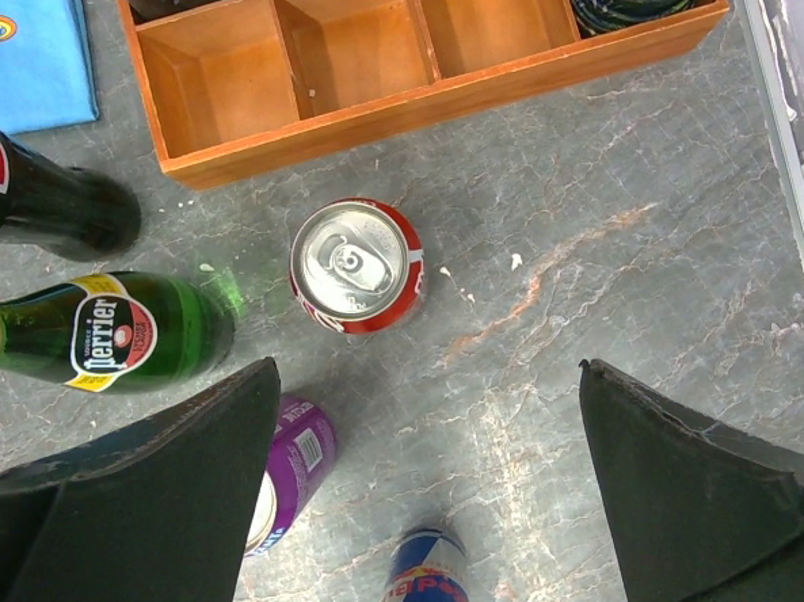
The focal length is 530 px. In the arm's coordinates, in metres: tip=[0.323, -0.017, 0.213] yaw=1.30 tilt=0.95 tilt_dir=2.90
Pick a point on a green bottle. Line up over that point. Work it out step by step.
Green bottle: pixel (118, 332)
Going straight down, the gripper lands at: (439, 361)
Offset right in the picture ≈ -0.141 m
Offset up in the picture ≈ 0.015 m
Picture right, in the arm's axes = (cos(yaw), sin(yaw)) = (cos(1.30), sin(1.30)) = (0.267, 0.964)
Picture up, in the arm's axes = (-sin(yaw), cos(yaw)) = (-0.964, 0.267)
Move = offset right × picture right + offset up × picture up = -0.141 × (0.267, 0.964) + 0.015 × (-0.964, 0.267) = (-0.052, -0.132) m
Target = tip + move = (0.323, -0.017) + (-0.052, -0.132) = (0.271, -0.149) m
Distance to move = √((-0.052)² + (-0.132)²) = 0.142 m
Lined up already (within 0.02 m)? 0.142 ≥ 0.02, so no
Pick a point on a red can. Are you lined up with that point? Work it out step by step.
Red can: pixel (357, 267)
Going straight down, the gripper lands at: (439, 361)
Offset right in the picture ≈ -0.035 m
Offset up in the picture ≈ 0.044 m
Picture right, in the arm's axes = (cos(yaw), sin(yaw)) = (cos(1.30), sin(1.30)) = (0.267, 0.964)
Picture up, in the arm's axes = (-sin(yaw), cos(yaw)) = (-0.964, 0.267)
Move = offset right × picture right + offset up × picture up = -0.035 × (0.267, 0.964) + 0.044 × (-0.964, 0.267) = (-0.052, -0.022) m
Target = tip + move = (0.323, -0.017) + (-0.052, -0.022) = (0.271, -0.039) m
Distance to move = √((-0.052)² + (-0.022)²) = 0.056 m
Lined up (within 0.02 m)? 0.056 ≥ 0.02, so no
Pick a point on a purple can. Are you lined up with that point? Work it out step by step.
Purple can: pixel (303, 454)
Going straight down, the gripper lands at: (439, 361)
Offset right in the picture ≈ -0.069 m
Offset up in the picture ≈ -0.046 m
Picture right, in the arm's axes = (cos(yaw), sin(yaw)) = (cos(1.30), sin(1.30)) = (0.267, 0.964)
Picture up, in the arm's axes = (-sin(yaw), cos(yaw)) = (-0.964, 0.267)
Move = offset right × picture right + offset up × picture up = -0.069 × (0.267, 0.964) + (-0.046) × (-0.964, 0.267) = (0.026, -0.079) m
Target = tip + move = (0.323, -0.017) + (0.026, -0.079) = (0.349, -0.096) m
Distance to move = √(0.026² + (-0.079)²) = 0.083 m
Lined up (within 0.02 m)? 0.083 ≥ 0.02, so no
